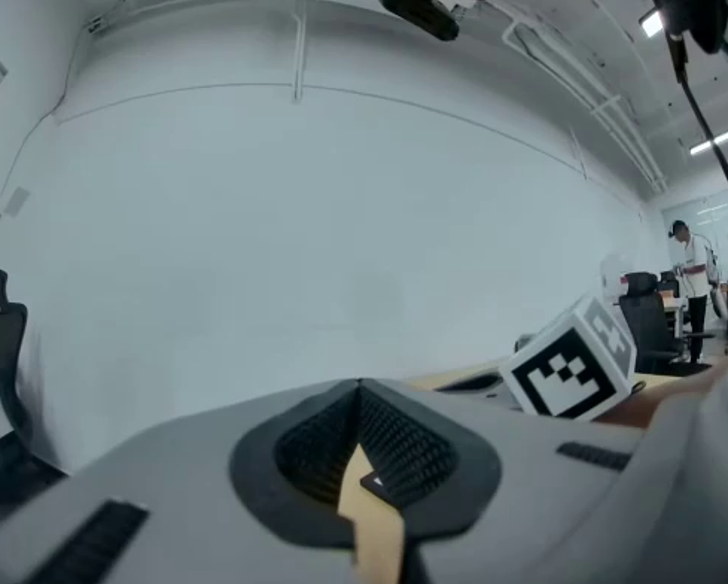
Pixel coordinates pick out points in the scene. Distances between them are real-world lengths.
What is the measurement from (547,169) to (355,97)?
113.4 cm

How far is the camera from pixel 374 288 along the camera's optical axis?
0.787 m

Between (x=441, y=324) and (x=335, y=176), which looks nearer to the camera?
(x=335, y=176)

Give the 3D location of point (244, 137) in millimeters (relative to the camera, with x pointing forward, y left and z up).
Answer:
(650, 437, 560)

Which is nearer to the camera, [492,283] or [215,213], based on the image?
[215,213]

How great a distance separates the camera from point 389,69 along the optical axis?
757 mm

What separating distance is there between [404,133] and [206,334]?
1070 mm

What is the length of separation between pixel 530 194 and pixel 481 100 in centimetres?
56.7

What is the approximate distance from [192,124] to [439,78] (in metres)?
1.163

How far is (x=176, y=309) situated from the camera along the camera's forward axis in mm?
630

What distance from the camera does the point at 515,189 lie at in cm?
92.1

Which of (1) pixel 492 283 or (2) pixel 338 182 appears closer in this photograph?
(2) pixel 338 182

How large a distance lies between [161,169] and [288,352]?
832 mm

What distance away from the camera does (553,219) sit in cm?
99.0

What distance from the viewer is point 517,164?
3.032 feet

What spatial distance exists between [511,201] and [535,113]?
78.2 cm

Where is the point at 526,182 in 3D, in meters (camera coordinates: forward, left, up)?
(0.938, -0.846, 0.549)

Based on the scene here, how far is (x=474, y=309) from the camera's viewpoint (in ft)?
2.908

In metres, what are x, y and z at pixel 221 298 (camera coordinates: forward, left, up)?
(0.669, 0.473, -0.029)

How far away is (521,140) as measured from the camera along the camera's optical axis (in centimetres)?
93.2

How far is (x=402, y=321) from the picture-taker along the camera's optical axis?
81.8 centimetres
